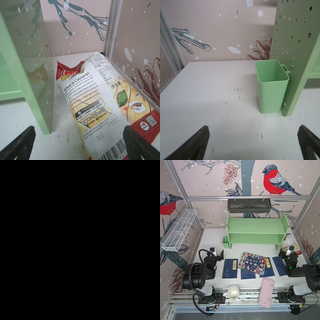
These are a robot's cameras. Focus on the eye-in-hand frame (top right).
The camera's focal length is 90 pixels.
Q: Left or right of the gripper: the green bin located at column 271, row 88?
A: right
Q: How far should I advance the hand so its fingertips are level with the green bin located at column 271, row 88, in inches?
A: 3.4 in
